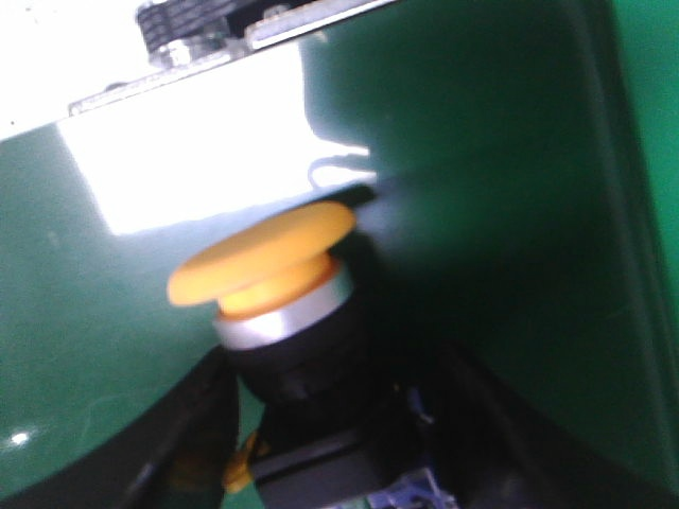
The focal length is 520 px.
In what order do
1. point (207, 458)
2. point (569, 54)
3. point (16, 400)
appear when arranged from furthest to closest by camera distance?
point (16, 400), point (569, 54), point (207, 458)

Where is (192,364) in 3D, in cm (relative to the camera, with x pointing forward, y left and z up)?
(14.2, 3.9, -3.3)

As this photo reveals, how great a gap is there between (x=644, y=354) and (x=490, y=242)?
0.152ft

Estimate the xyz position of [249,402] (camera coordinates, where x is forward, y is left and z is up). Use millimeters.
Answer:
(137, 23, -42)

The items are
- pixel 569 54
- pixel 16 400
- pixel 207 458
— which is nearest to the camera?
pixel 207 458

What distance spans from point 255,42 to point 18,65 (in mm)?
65

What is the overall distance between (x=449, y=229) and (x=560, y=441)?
0.06 metres

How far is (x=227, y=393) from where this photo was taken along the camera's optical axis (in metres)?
0.10

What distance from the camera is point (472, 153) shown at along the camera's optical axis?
0.12 metres

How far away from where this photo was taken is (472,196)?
12.6cm

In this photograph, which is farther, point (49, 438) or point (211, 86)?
point (49, 438)

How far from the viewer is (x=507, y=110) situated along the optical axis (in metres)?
0.12

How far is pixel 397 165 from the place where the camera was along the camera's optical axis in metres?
0.13

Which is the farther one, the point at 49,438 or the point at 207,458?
the point at 49,438

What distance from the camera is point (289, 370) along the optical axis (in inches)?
3.86

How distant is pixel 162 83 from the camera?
13.0 cm

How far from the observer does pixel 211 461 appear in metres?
0.10

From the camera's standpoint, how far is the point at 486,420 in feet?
0.28

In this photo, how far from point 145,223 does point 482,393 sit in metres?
0.09

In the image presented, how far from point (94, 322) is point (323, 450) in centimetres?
8.0

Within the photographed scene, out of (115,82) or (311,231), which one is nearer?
(311,231)

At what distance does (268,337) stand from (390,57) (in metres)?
0.07

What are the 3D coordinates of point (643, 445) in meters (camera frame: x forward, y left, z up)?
(0.132, -0.077, -0.051)
